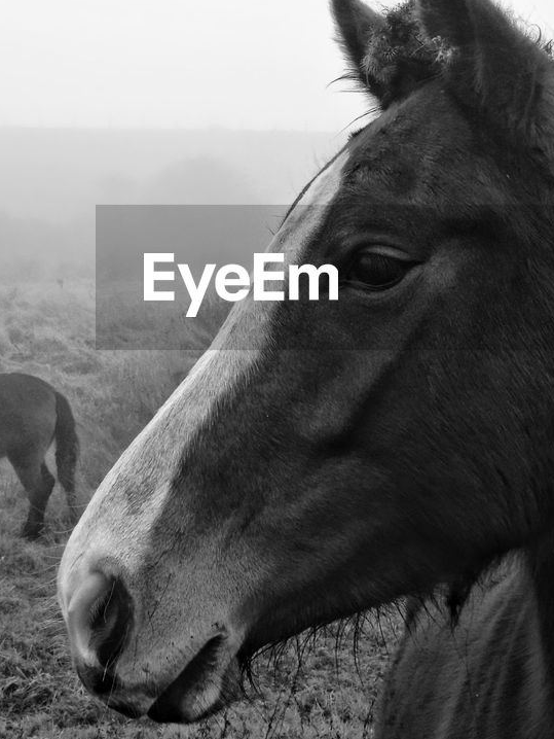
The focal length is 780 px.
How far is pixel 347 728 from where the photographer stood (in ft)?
17.0

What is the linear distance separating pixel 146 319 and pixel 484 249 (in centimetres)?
1243

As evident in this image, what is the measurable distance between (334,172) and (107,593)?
97 centimetres

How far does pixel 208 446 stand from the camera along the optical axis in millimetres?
1597

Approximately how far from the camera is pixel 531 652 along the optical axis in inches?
83.0

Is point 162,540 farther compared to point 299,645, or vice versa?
point 299,645

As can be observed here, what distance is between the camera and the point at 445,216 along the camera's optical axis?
1608mm

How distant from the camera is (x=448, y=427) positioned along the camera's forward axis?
166cm

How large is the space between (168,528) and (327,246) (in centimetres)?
64

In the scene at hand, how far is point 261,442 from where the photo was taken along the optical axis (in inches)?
64.3

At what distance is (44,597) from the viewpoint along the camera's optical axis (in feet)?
23.2

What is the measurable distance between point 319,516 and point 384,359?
1.17ft

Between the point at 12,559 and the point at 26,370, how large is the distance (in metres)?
5.85

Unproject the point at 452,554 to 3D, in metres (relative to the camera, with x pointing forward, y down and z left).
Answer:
(1.78, 0.40, -0.38)

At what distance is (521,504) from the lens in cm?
170

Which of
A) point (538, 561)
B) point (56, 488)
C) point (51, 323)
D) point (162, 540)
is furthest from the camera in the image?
point (51, 323)

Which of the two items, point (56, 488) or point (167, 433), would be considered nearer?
point (167, 433)

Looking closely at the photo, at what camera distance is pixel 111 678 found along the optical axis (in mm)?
1486

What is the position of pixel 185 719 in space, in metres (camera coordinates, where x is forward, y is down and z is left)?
(1.57, 0.66, 0.18)

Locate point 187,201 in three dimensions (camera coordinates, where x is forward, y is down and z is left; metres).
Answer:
(19.24, -4.25, 2.26)

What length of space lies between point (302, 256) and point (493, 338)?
43 centimetres

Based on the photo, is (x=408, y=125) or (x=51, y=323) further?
(x=51, y=323)

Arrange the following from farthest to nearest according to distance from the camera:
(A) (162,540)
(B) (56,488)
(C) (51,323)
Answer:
(C) (51,323)
(B) (56,488)
(A) (162,540)
